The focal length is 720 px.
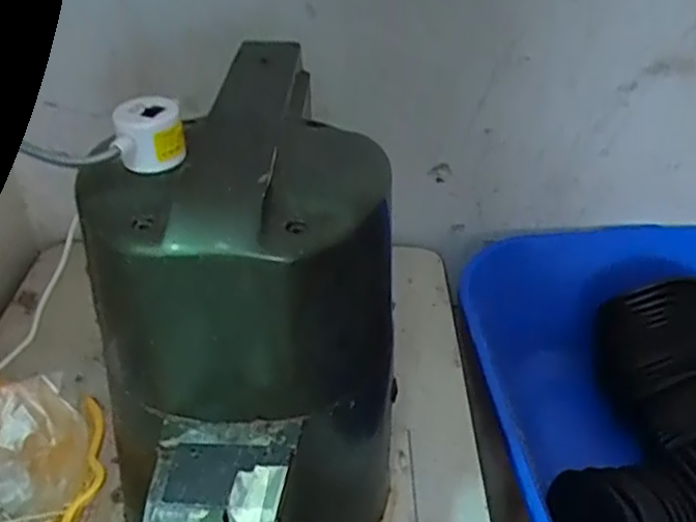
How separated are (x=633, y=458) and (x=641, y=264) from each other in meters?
0.274

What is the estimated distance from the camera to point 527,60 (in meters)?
0.703

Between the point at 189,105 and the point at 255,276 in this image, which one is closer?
the point at 255,276

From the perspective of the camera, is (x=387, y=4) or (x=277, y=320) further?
(x=387, y=4)

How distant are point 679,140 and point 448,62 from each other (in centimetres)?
32.4

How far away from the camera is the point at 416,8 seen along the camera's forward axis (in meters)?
0.723

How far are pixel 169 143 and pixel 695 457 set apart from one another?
24.82 inches

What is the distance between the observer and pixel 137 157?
0.414m

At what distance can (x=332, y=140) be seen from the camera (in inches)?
18.29

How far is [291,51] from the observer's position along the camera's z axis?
1.914ft

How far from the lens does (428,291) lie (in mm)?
851

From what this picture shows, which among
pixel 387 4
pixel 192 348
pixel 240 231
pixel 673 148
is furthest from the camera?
pixel 673 148

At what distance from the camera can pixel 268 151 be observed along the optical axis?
1.416 feet

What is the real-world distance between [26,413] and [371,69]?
1.764 feet

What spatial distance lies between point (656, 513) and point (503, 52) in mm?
483

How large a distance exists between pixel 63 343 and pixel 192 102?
28.7cm

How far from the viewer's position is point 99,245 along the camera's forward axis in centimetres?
41.2

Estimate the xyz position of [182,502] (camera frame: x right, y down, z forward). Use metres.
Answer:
(-0.093, 0.136, 0.401)

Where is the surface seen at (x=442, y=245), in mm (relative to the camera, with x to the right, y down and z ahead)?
(126, -20, 952)

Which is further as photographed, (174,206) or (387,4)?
(387,4)

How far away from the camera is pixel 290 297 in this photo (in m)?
0.398

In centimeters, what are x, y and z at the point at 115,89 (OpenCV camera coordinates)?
(-24.9, -18.4, 76.8)

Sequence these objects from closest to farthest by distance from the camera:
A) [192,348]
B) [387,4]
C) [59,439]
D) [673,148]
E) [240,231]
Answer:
[240,231], [192,348], [59,439], [387,4], [673,148]
